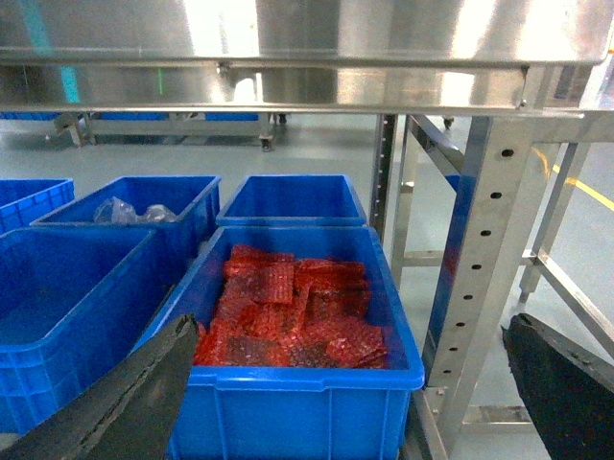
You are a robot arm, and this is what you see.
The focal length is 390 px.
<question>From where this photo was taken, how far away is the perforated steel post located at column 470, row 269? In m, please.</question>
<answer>approx. 0.483 m</answer>
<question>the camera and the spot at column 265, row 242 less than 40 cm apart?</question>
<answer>no</answer>
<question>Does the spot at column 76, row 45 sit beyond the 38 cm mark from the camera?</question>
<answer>no</answer>
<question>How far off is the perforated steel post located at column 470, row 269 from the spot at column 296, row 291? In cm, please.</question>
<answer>approx. 38.3 cm</answer>
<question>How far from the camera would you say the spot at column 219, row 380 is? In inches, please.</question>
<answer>approx. 16.8 in</answer>
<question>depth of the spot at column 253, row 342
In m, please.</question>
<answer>approx. 0.594 m</answer>
